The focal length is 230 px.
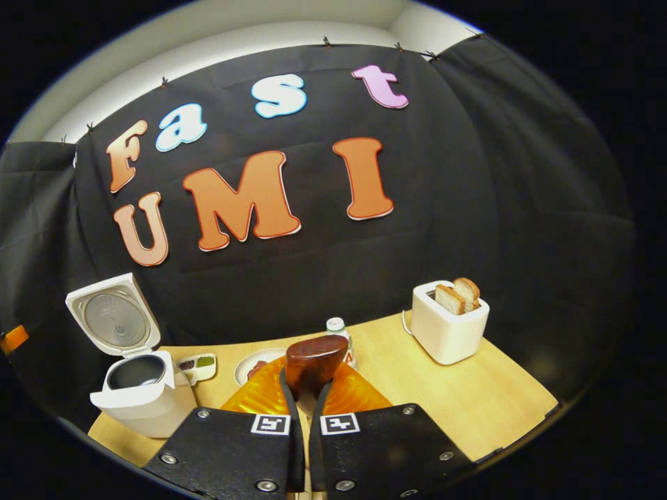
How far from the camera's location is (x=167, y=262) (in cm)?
68.2

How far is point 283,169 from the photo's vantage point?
663 mm

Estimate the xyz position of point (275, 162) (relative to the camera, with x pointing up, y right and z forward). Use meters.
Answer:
(0.327, -0.180, 0.652)

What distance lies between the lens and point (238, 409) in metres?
0.065

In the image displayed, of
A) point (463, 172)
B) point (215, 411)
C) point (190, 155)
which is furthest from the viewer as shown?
point (463, 172)

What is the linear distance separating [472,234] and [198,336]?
1.259m

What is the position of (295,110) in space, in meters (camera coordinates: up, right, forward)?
(0.556, -0.111, 0.620)

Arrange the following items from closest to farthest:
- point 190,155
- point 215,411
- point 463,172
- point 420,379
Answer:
point 215,411 → point 420,379 → point 190,155 → point 463,172

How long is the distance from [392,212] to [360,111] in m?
0.435

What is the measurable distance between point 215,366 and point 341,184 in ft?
2.591

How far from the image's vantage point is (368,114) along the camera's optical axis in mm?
651

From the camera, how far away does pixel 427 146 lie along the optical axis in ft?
2.278

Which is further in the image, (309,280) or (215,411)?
(309,280)

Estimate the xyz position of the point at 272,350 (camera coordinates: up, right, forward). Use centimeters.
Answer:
(-35.6, -18.1, 60.6)

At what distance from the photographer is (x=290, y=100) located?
1.995ft

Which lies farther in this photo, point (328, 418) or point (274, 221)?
point (274, 221)

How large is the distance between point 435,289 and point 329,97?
787mm

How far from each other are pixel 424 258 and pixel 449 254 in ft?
0.386

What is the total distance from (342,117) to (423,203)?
44.5 centimetres

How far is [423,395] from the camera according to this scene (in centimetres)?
34.8

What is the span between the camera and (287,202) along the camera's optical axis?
689 mm

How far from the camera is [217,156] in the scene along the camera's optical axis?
622 millimetres

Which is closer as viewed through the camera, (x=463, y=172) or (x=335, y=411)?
(x=335, y=411)
